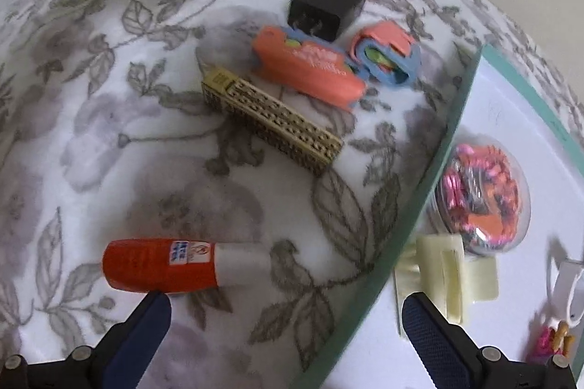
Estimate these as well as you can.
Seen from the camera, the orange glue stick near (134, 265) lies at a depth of 0.108 m.
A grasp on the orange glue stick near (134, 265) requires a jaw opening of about 0.022 m.
